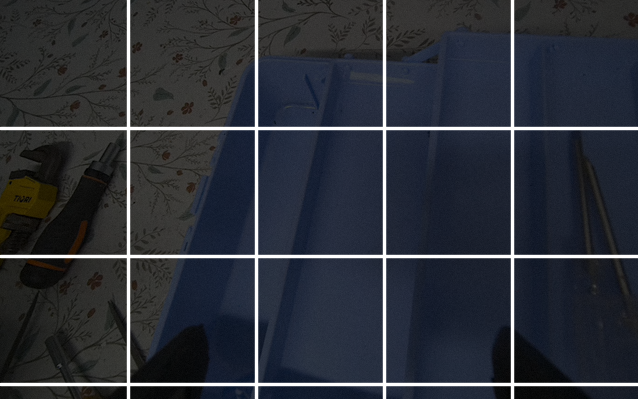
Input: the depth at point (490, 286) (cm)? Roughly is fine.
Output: 16 cm
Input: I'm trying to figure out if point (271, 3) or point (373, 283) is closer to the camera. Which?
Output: Point (373, 283)
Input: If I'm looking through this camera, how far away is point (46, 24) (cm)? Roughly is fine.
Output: 51 cm
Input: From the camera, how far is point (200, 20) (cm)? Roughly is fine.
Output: 43 cm
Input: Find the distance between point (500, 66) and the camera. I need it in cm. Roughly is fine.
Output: 19 cm
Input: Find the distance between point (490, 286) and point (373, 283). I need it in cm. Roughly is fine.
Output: 7 cm
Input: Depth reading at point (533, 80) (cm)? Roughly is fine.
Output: 18 cm
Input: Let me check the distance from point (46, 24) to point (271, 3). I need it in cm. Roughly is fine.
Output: 38 cm
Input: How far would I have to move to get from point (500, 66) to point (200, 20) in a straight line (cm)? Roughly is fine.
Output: 40 cm
